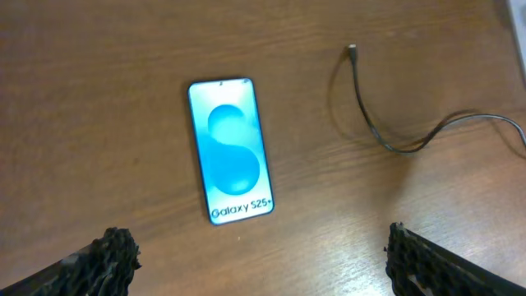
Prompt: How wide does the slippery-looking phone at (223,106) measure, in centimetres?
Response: 7.3 cm

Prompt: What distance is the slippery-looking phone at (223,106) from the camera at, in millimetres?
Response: 303 mm

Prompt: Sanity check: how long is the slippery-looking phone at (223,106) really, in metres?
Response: 0.158 m

